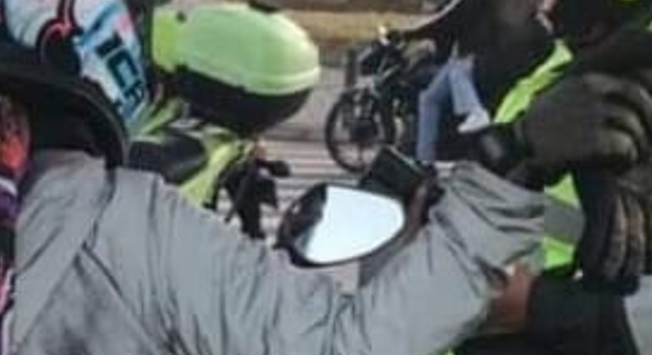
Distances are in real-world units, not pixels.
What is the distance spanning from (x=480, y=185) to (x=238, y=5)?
3.43 m

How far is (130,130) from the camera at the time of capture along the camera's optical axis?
1.95 m

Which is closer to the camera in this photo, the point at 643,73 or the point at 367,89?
the point at 643,73

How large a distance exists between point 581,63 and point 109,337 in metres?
0.82

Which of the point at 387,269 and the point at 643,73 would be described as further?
the point at 643,73

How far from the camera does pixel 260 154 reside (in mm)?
5514

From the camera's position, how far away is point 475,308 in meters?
1.68

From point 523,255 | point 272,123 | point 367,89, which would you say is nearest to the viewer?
point 523,255

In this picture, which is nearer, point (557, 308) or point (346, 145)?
point (557, 308)

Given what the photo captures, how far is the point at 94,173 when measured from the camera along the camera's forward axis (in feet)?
6.06

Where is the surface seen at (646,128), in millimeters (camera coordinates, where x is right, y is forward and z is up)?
(350, 1962, 54)

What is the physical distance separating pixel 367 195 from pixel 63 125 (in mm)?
330

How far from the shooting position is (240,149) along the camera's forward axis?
498 centimetres

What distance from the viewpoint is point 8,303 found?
175cm

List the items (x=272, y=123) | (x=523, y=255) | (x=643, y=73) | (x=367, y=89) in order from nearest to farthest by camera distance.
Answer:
(x=523, y=255) → (x=643, y=73) → (x=272, y=123) → (x=367, y=89)

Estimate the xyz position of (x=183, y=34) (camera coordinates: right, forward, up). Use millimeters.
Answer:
(-380, 4729, 380)

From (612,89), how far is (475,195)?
0.33m

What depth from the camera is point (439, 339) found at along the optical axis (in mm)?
1690

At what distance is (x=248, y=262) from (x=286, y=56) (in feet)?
10.2

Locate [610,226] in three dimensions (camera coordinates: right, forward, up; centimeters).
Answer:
(32, 201, -5)

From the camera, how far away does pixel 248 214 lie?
5.22 m

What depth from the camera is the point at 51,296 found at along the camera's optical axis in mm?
1776

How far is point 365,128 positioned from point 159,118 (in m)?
8.28
